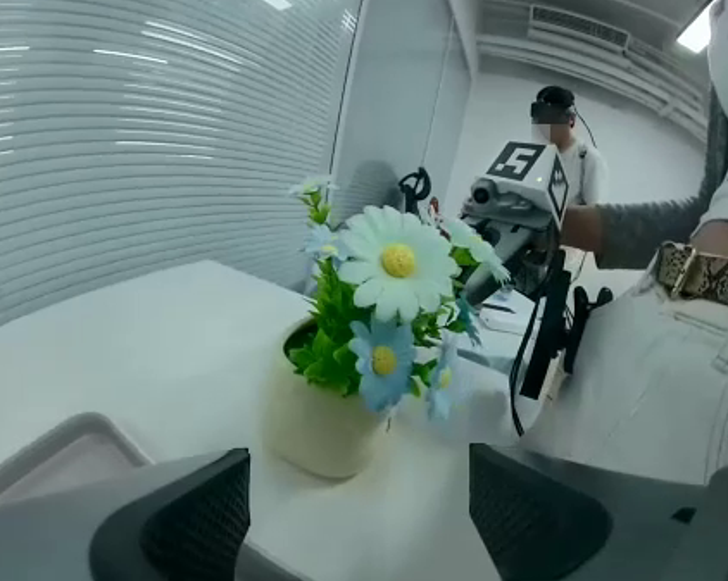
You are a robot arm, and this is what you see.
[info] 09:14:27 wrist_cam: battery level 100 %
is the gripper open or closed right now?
it's open, with a wide gap between the two jaws.
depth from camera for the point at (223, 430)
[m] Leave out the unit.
0.171
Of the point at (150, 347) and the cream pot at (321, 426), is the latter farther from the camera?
no
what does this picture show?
a cream pot of white and blue daisy-like flowers sits on a white table in front of an open gripper, with people in the background.
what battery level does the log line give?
the log line gives a battery level of 100 %.
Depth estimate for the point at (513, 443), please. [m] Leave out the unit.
0.212
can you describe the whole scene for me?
a pot of white and blue flowers with green leaves stands on a white table, with the dark jaws of a gripper at the bottom of the view and part of a pale tray on the left. someone in white pants with a patterned belt is close by on the right, near a handheld device with a black and white marker on it. further back a person in a white top wears a headset, and there are blinds along the left side.
